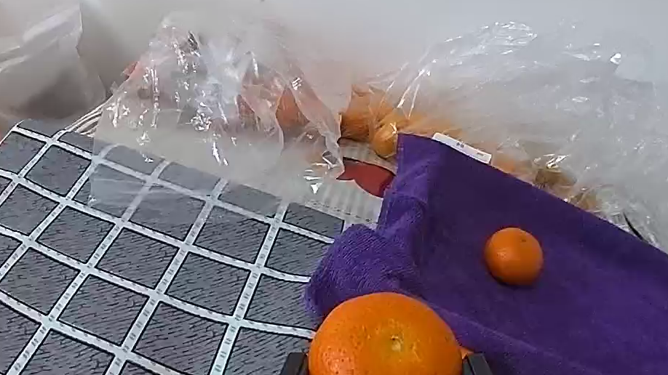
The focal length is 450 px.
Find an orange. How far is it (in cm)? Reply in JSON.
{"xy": [382, 358], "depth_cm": 10.2}
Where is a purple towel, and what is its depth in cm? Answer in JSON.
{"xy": [583, 342], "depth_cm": 27.3}
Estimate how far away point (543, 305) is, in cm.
29.0
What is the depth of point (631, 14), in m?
0.393
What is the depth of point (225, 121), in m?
0.289
